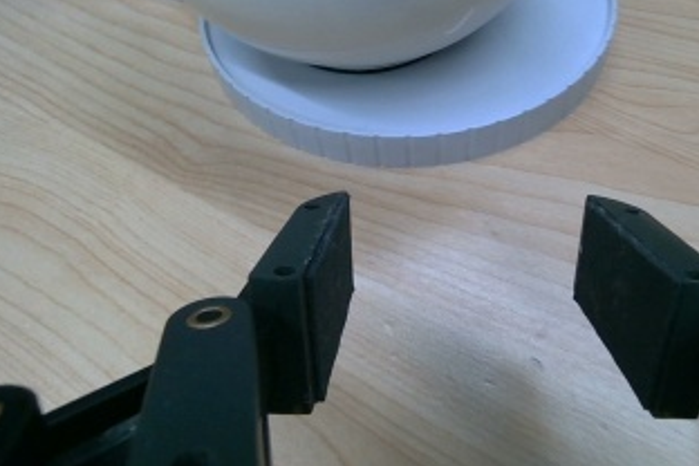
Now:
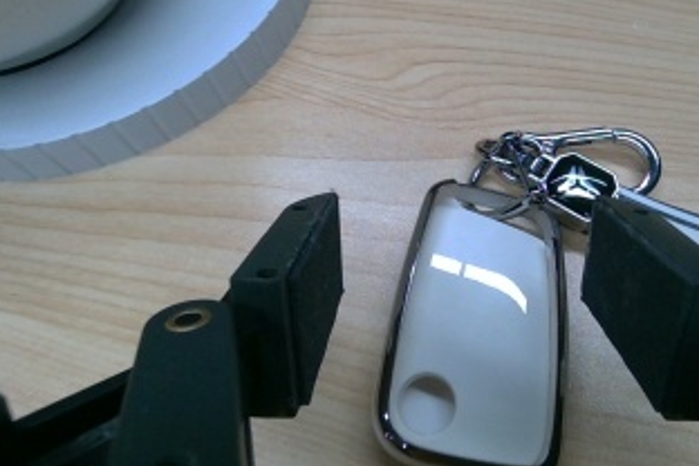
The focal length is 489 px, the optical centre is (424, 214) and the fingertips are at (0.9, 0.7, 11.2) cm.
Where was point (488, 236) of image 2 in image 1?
out of view
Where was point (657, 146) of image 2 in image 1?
out of view
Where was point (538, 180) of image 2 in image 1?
out of view
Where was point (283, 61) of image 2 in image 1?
[589, 101]
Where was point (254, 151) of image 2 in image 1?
[573, 176]
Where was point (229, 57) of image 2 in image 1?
[567, 89]
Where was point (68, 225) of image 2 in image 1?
[410, 210]
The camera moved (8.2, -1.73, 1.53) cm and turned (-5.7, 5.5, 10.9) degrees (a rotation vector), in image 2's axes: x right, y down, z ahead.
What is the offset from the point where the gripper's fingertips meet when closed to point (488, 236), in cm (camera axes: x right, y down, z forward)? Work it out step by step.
Match in image 1: out of view, so can't triangulate
Depth ≈ 12.2 cm
Right of the camera = (x - centre x) · depth / focal length = (488 - 424) · 12.2 / 489 = 1.6 cm
Down from the camera = (y - centre y) · depth / focal length = (236 - 214) · 12.2 / 489 = 0.5 cm
From the fingertips = (right, down, depth) - fingertips = (1.6, 0.5, 12.2) - (0.9, 0.7, 11.2) = (0.7, -0.2, 1.0) cm
Would the fingertips close on that exact spot? maybe
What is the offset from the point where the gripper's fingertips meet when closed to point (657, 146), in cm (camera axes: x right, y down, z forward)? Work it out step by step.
Match in image 1: out of view, so can't triangulate
Depth ≈ 14.7 cm
Right of the camera = (x - centre x) · depth / focal length = (657 - 424) · 14.7 / 489 = 7.0 cm
Down from the camera = (y - centre y) · depth / focal length = (146 - 214) · 14.7 / 489 = -2.0 cm
From the fingertips = (right, down, depth) - fingertips = (7.0, -2.0, 14.7) - (0.9, 0.7, 11.2) = (6.1, -2.7, 3.5) cm
Would the fingertips close on that exact spot? no
